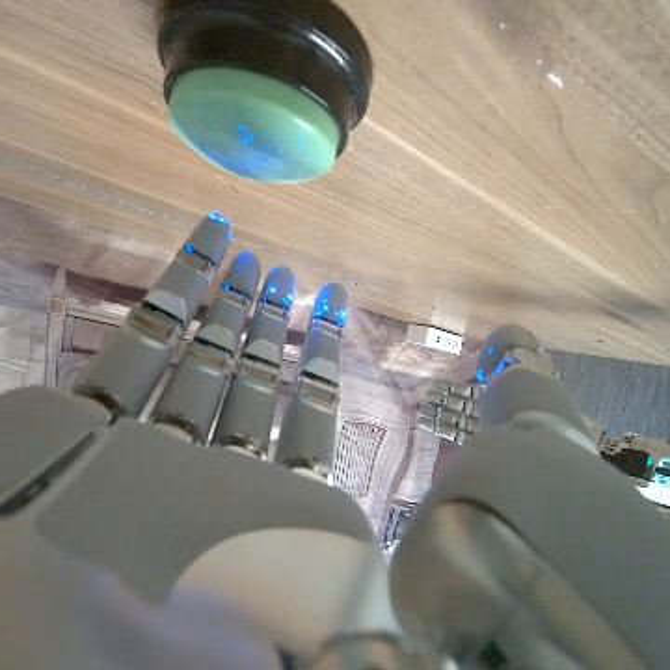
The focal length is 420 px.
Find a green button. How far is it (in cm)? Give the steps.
Position in the image: (244, 120)
Edges: (170, 98), (336, 153)
Size in pixels = sqrt((336 - 170)**2 + (153 - 98)**2) = 175 px
Real size ~ 6.2 cm
Depth = focal length * real size / size in pixels = 420 * 6.2 / 175 = 14.9 cm
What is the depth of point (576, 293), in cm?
41.1
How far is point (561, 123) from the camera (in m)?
0.163
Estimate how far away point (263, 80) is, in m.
0.132
